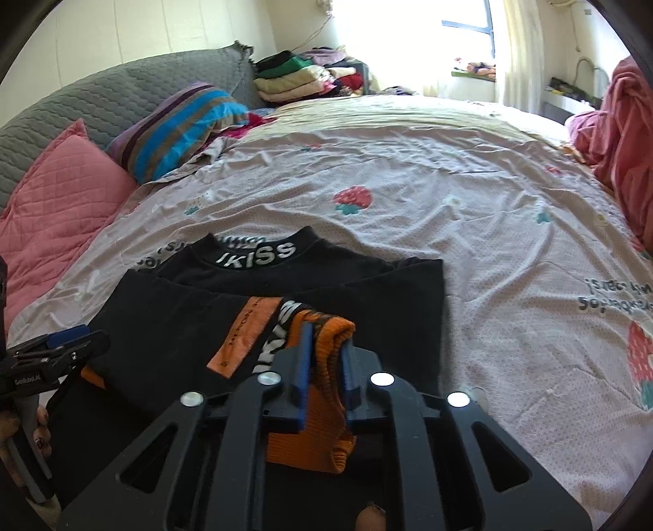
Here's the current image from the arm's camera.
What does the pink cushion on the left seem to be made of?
It seems to be made of soft quilted fabric.

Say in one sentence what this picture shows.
A gripper reaches toward a black and orange garment lying on a bed in a bright bedroom.

How far does the camera sit from the orange ribbed cuff at (x=323, y=360) (inches)?
Its depth is about 3.9 inches.

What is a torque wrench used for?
Tightening bolts to a set torque

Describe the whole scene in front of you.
My gripper is over a bed covered with a pale sheet that has strawberry prints, and a black garment with orange parts lies just ahead. Pillows lean against a grey padded headboard on the left, and a stack of folded clothes sits at the far side of the bed. Behind it is a bright window with pale curtains, and a crumpled pink cloth is on the right.

